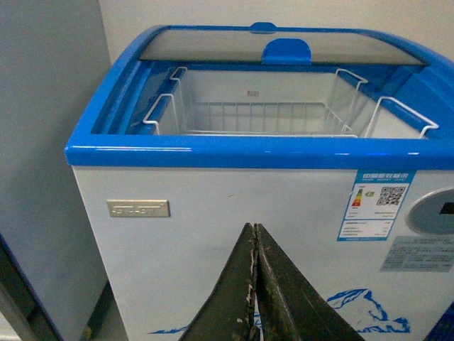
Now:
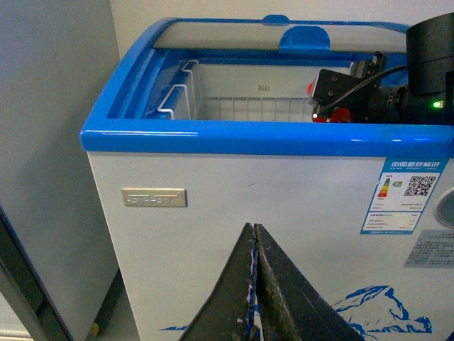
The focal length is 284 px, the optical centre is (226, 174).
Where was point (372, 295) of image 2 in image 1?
[352, 298]
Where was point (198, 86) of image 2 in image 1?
[188, 92]
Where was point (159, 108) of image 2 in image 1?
[145, 119]
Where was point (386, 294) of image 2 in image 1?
[365, 297]
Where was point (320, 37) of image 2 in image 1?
[301, 49]
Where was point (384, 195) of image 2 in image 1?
[358, 204]
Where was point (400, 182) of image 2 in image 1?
[372, 193]
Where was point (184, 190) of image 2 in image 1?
[167, 202]
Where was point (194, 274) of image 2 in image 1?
[179, 280]
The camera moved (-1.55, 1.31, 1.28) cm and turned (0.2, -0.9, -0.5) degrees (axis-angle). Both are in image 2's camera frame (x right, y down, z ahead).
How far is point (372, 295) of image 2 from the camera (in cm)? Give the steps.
In image 1: (352, 298)
Lens distortion: small
With the camera's turn undone = (352, 298) rotated by (-0.2, 0.9, 0.5) degrees = (356, 301)
Parallax in x = 356 - 372 = -16 px
Pixels from centre = 356 - 226 = 130 px
Depth = (focal length * move right - pixels from centre * move ahead) / parallax = (284 * (-1.55) - 130 * 1.28) / (-16) = (-440.2 - 166.4) / (-16) = -606.6 / (-16) = 37.9 cm
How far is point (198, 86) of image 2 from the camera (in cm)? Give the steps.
In image 1: (188, 92)
Lens distortion: small
With the camera's turn undone = (188, 92) rotated by (-0.2, 0.9, 0.5) degrees = (193, 93)
Parallax in y = 93 - 86 = 7 px, too small to triangulate
Estimated depth ~ 67.6 cm
